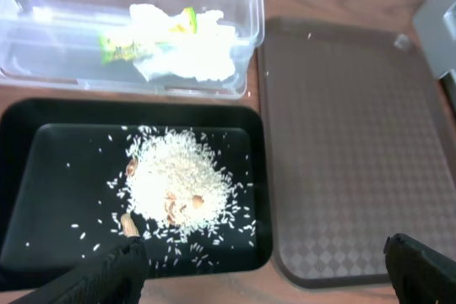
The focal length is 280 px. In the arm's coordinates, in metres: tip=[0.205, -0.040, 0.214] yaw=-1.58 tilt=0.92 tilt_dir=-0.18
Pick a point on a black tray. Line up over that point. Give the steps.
Black tray: at (53, 132)
Where the gripper would land: (218, 272)
Error right in the picture ≈ -0.201 m
Error up in the picture ≈ 0.145 m
Picture right, in the arm's axes = (cos(yaw), sin(yaw)) = (cos(-1.58), sin(-1.58)) = (-0.009, -1.000)
Picture up, in the arm's axes = (-sin(yaw), cos(yaw)) = (1.000, -0.009)
Move = error right * picture right + error up * picture up = -0.201 * (-0.009, -1.000) + 0.145 * (1.000, -0.009) = (0.147, 0.200) m
Target = tip + move = (0.205, -0.040) + (0.147, 0.200) = (0.352, 0.160) m
Distance to move = sqrt(0.147^2 + 0.200^2) = 0.248 m
Lined up to begin with (within 0.02 m)? 0.248 >= 0.02, so no
